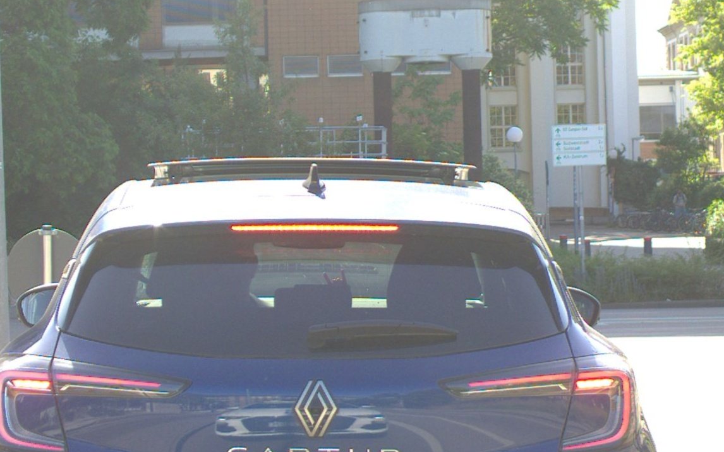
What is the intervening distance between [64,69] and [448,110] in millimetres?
17136

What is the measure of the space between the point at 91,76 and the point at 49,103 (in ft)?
4.32

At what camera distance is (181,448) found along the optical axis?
4.88m

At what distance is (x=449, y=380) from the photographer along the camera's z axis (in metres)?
4.92

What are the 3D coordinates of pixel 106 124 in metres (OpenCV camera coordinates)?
(-6.44, -2.54, 54.65)

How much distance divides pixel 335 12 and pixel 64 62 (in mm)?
27755

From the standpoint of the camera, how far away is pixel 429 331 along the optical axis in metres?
4.89

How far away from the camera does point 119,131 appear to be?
54.6m

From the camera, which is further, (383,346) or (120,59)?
(120,59)

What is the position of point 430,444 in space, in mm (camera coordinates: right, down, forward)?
(155, 489, 4868)

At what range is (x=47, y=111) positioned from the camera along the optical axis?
54.1 meters

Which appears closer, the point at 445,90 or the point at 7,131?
the point at 7,131

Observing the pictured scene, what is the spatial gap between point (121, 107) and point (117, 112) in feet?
20.2

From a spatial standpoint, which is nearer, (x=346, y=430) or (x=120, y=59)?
(x=346, y=430)

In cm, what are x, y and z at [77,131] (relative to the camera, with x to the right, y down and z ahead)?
(-704, -233, 5368)

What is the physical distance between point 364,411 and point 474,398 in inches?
10.1

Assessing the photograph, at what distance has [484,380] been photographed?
496 cm

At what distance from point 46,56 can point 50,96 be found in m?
0.98

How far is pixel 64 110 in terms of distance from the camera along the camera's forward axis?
173 ft

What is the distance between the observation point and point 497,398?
4986 millimetres

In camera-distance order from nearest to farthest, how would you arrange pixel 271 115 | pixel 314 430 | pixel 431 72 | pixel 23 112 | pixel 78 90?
1. pixel 314 430
2. pixel 271 115
3. pixel 78 90
4. pixel 23 112
5. pixel 431 72

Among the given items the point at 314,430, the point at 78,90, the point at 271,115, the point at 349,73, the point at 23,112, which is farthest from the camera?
the point at 349,73

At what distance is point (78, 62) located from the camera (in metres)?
53.4
